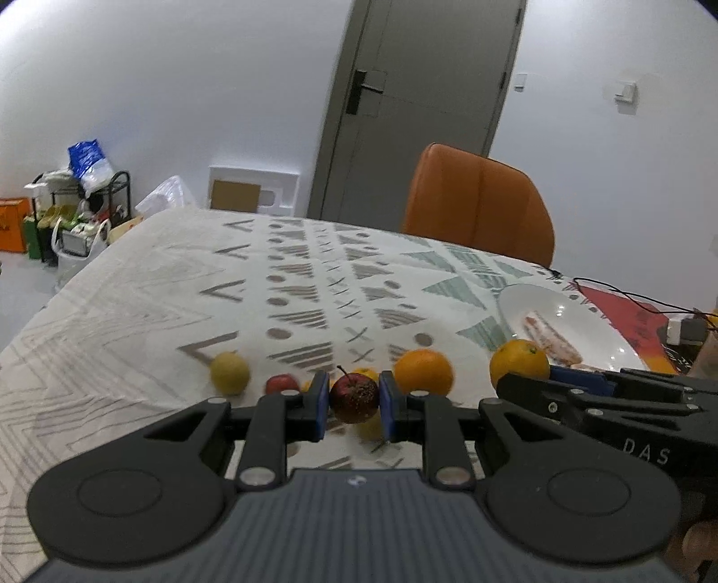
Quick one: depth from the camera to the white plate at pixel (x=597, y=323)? 34.1 centimetres
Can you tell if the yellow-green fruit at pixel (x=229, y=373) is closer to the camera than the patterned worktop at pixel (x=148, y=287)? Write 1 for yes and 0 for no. 1
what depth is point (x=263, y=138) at 141.9 centimetres
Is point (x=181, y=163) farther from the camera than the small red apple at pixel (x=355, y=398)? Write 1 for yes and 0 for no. 1
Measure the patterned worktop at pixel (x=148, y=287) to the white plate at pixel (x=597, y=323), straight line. 50.1 centimetres
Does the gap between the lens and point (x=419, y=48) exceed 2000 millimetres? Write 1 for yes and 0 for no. 0
